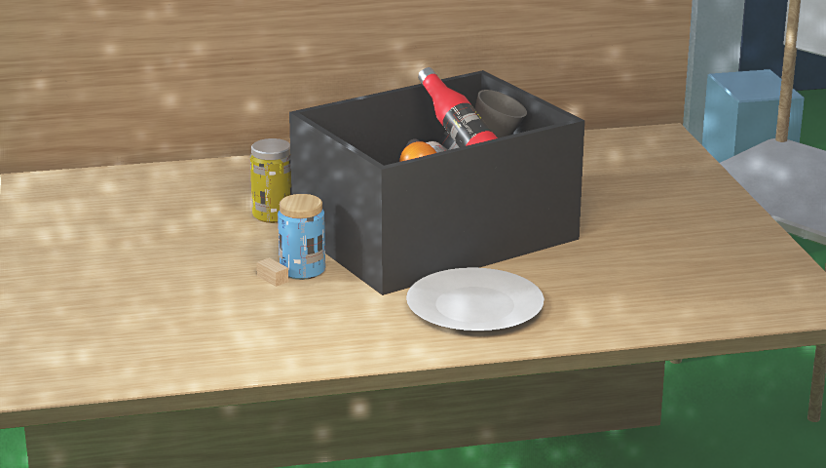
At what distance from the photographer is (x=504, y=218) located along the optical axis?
9.006 ft

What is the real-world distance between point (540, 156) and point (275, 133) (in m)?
0.676

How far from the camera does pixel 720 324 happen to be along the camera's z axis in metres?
2.574

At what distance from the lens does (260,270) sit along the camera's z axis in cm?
271.2

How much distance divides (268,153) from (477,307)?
49.9cm

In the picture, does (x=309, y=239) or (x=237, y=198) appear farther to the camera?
(x=237, y=198)

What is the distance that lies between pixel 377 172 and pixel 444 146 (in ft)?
1.042

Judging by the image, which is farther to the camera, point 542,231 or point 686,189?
point 686,189

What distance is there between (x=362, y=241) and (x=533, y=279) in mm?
289

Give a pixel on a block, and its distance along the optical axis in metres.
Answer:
(272, 272), 2.687 metres

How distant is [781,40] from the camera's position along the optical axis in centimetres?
556.8

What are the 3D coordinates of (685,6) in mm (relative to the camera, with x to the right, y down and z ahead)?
(541, -452, 3275)

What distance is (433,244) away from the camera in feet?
8.799

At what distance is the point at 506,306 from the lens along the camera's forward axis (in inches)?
103.09

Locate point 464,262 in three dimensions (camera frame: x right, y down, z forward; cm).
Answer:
(8.5, 4.8, 273.2)

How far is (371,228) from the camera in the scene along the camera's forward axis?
103.97 inches

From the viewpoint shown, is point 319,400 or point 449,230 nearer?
point 449,230

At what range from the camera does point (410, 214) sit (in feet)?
8.638

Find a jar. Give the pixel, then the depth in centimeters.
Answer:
(270, 177), 287.3 centimeters
